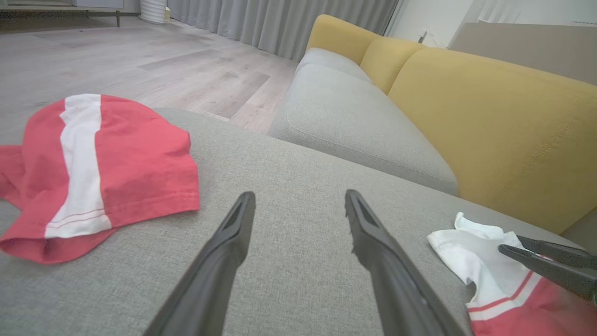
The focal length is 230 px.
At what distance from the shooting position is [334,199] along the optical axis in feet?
0.991

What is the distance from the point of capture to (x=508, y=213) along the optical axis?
0.594 metres

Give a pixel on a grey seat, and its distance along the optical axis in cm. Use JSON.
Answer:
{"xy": [354, 126], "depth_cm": 64.3}

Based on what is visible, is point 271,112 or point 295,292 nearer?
point 295,292

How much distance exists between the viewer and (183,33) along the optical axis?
2599mm

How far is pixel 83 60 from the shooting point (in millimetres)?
1259

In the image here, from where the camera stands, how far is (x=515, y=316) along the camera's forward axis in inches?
8.23

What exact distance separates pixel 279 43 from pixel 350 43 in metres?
1.310

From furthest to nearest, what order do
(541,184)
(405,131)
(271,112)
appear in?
(271,112)
(405,131)
(541,184)

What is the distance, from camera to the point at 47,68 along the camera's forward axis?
1.072 m

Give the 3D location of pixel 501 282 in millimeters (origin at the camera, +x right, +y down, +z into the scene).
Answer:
(229, 118, 247)

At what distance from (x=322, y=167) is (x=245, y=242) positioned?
0.297 meters

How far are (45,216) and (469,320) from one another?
1.230ft

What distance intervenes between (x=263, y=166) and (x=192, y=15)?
3941mm

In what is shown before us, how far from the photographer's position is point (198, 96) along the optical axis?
1.340 meters

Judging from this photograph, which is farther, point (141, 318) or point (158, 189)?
point (158, 189)

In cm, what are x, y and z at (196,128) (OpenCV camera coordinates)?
(-16.4, -8.0, 36.4)

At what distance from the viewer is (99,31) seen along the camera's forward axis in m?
1.752
